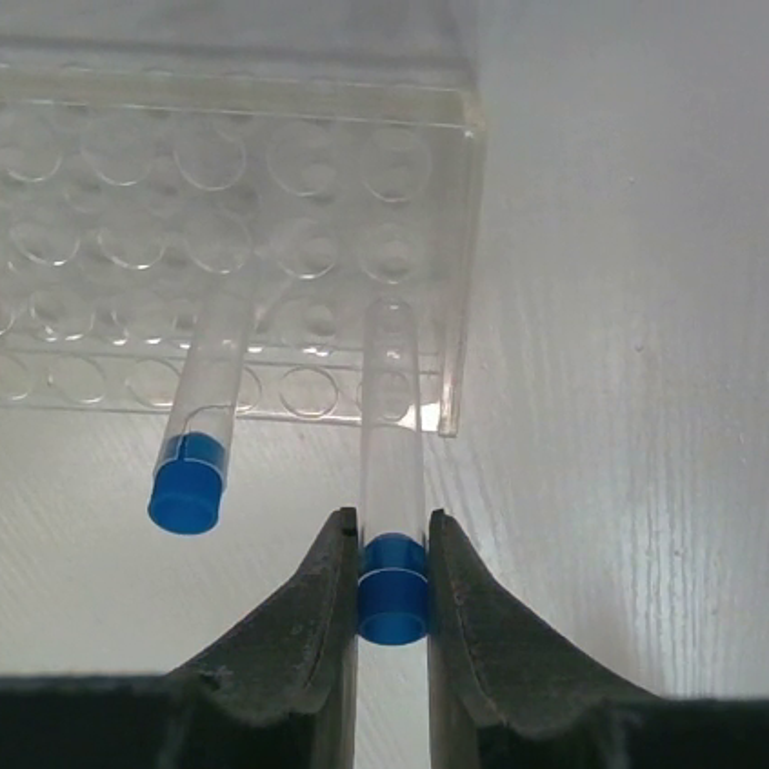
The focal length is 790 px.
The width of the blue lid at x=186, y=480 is 0.012 m.
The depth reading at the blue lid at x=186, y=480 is 0.140 m.
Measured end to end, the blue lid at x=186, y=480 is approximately 0.019 m.
